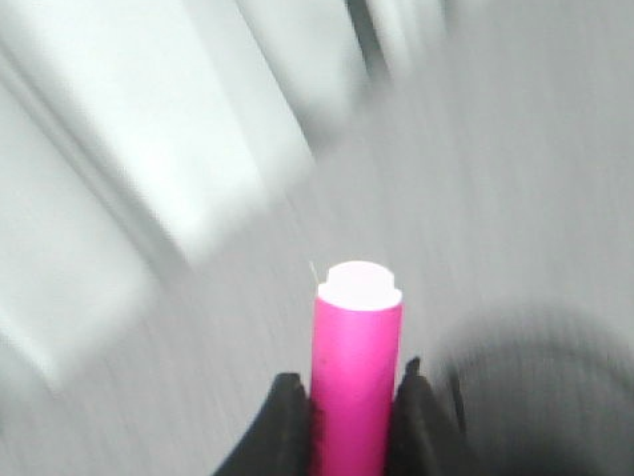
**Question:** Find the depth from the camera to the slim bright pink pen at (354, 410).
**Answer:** approximately 9.8 cm

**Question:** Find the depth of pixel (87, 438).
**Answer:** approximately 39.2 cm

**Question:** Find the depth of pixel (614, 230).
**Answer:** approximately 42.1 cm

